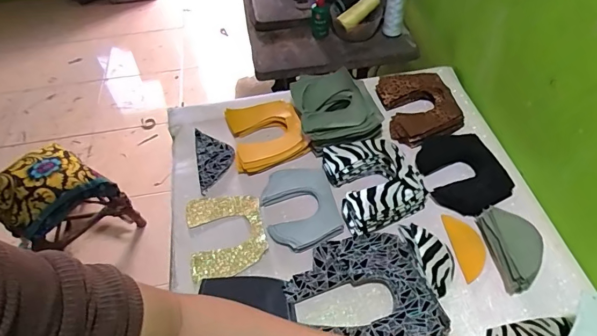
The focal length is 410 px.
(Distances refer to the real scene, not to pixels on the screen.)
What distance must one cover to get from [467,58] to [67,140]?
1.64 meters

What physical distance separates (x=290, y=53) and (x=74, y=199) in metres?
0.82

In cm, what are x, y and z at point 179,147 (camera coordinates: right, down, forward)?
(-23.1, -4.0, 80.0)

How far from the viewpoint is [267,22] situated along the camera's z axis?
1.03 m

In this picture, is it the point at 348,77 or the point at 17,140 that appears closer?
the point at 348,77

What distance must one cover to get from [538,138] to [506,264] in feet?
0.75

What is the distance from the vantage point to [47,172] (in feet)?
4.07

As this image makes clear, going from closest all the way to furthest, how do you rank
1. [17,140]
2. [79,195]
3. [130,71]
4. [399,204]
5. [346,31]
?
[399,204]
[346,31]
[79,195]
[17,140]
[130,71]

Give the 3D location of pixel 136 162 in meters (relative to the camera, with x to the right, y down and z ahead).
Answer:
(-0.683, -0.024, 1.748)

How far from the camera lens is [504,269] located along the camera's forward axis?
0.58 m

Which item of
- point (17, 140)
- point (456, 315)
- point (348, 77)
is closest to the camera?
point (456, 315)

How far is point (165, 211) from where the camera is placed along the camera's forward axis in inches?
61.03

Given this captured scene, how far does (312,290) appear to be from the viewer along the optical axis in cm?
59.5

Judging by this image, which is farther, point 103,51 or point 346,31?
point 103,51

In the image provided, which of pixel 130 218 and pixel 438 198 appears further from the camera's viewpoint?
pixel 130 218

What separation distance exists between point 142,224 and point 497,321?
126.3 centimetres

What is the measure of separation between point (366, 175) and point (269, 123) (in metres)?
0.22

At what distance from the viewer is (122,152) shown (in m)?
1.75

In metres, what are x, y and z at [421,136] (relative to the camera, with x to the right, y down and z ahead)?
(0.228, -0.059, 0.768)

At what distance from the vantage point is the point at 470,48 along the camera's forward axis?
0.85m

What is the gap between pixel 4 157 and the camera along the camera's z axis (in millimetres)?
1791

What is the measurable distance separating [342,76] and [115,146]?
1.34 metres

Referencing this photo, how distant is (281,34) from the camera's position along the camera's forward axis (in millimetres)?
1021
